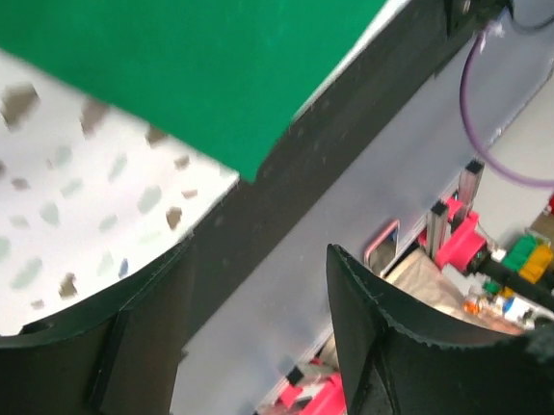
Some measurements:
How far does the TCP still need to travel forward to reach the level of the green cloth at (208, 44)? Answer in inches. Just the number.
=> 4.1
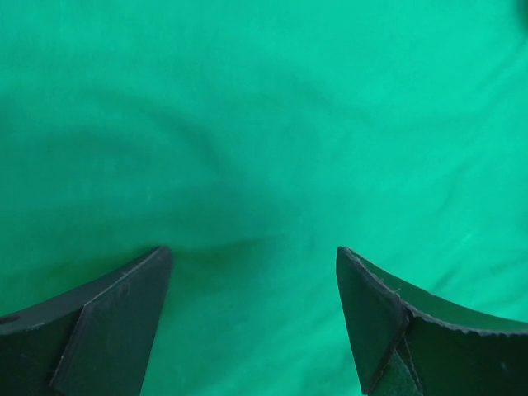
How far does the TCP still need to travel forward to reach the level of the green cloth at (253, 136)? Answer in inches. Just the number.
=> 1.9
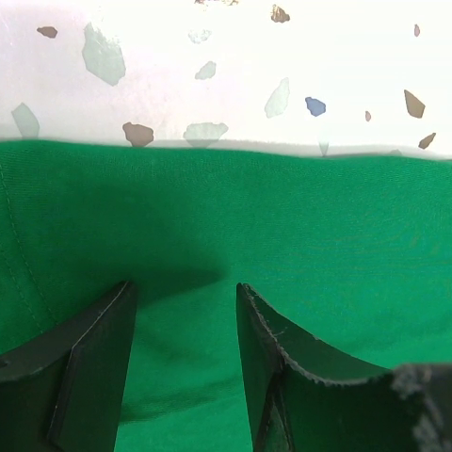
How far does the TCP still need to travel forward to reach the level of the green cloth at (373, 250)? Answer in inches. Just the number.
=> 1.5
